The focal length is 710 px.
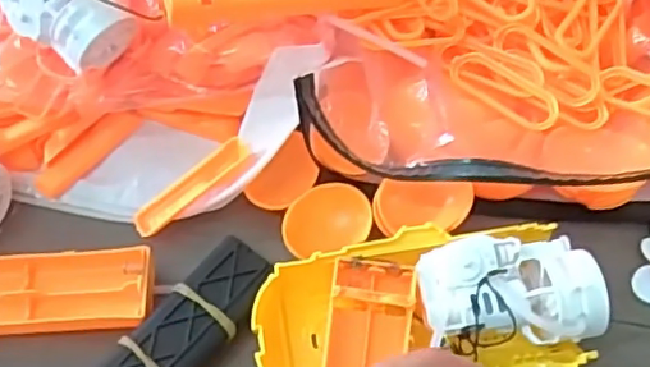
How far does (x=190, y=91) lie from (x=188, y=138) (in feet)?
0.10

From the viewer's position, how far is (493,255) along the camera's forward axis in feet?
0.97

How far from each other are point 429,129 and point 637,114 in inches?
3.93

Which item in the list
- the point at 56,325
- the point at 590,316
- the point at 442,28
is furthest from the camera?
the point at 442,28

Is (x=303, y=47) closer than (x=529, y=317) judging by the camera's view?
No

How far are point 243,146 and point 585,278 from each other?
6.32 inches

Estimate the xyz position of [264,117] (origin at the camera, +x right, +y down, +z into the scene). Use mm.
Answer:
(-29, -32, 340)

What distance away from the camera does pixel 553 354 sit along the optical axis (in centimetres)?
30.0

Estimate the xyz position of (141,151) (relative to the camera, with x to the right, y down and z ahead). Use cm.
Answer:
(-9.3, -1.6, 35.9)

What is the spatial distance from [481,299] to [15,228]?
0.22 meters

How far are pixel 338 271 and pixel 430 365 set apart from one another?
6.9 cm

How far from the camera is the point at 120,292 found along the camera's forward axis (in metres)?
0.31

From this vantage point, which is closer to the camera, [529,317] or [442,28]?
[529,317]

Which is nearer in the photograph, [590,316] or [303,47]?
[590,316]

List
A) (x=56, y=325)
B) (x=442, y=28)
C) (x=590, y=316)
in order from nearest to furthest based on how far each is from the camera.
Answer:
(x=590, y=316)
(x=56, y=325)
(x=442, y=28)

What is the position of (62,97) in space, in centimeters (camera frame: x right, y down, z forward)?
(-12.5, -4.1, 33.6)

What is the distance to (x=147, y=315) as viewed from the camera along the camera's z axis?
303mm

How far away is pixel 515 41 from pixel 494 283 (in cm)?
13.0

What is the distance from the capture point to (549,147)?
1.055 feet

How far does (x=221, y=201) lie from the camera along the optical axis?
0.33 meters

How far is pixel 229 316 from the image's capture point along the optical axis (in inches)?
11.89

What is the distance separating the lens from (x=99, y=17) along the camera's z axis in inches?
12.39

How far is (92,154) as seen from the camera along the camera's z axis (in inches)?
14.05
